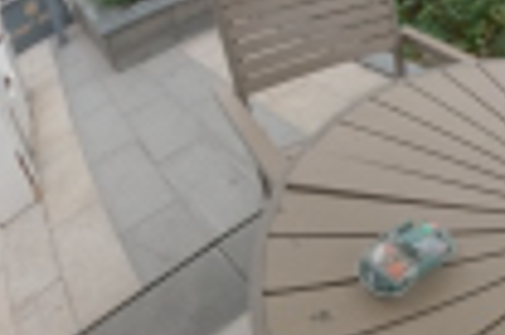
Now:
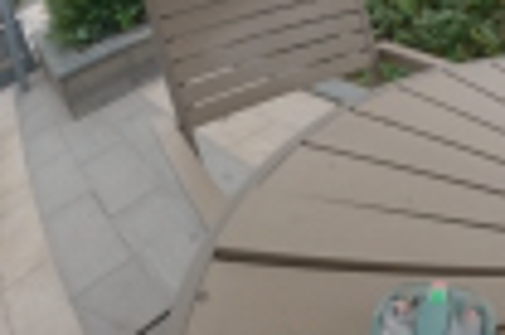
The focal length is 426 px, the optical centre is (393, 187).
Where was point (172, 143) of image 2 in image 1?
[233, 107]
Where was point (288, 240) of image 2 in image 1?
[329, 182]
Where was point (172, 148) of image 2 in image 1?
[234, 111]
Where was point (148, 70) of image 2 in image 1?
[188, 28]
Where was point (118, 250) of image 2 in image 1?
[164, 192]
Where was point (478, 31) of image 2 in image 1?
[497, 11]
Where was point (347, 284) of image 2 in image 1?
[360, 206]
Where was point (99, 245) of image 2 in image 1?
[146, 188]
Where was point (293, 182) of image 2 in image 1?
[333, 147]
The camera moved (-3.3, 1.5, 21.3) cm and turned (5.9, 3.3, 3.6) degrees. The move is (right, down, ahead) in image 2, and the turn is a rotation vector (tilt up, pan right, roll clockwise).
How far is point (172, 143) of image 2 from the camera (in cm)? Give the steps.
In image 1: (233, 107)
Lens distortion: too large to triangulate
Depth: about 64.1 cm
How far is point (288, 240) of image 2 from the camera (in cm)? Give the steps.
In image 1: (329, 182)
Lens distortion: small
Corrected for the turn = (329, 182) rotated by (-5.9, -3.3, -3.6) degrees = (305, 231)
Disparity in x = 305 - 288 = 17 px
Pixels from centre = 305 - 393 = -88 px
Depth = (focal length * move right - pixels from centre * move ahead) / disparity = (426 * (-3.3) - (-88) * 21.3) / 17 = (-1405.8 - (-1874.4)) / 17 = 468.6 / 17 = 27.6 cm
